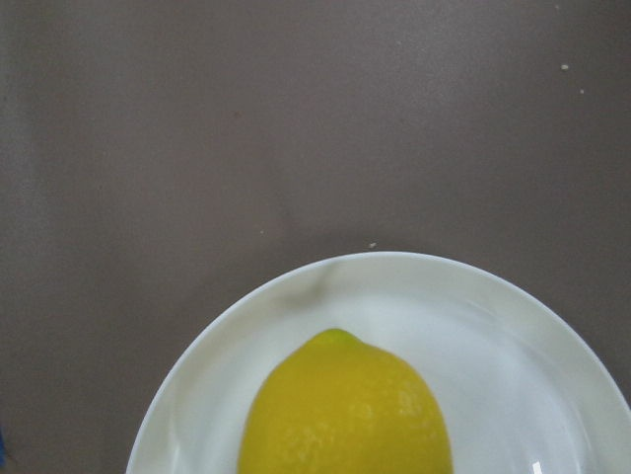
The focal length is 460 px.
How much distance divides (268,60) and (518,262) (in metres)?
0.138

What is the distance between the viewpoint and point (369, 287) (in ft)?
0.590

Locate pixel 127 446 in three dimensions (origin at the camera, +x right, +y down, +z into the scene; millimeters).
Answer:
(-73, 81, 179)

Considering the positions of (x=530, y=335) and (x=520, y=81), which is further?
(x=520, y=81)

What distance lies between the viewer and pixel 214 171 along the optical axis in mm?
194

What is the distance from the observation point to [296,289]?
6.93 inches

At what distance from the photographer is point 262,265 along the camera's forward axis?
19.0 cm

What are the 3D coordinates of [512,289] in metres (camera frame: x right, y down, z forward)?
(0.076, 0.020, 0.176)

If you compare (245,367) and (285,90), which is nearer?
(245,367)

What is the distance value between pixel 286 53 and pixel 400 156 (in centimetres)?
6.8

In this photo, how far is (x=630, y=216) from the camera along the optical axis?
0.196 metres

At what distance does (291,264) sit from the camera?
0.623 feet

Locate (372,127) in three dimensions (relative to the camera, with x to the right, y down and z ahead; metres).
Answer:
(0.025, -0.048, 0.199)

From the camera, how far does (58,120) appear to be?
0.196 m

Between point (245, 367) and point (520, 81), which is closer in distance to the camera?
point (245, 367)

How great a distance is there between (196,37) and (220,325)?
127 millimetres

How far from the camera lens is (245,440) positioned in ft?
0.537

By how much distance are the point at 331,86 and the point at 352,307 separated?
96mm

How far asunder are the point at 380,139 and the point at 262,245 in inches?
2.67

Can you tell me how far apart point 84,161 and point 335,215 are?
109 mm

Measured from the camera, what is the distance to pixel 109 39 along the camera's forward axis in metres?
0.201
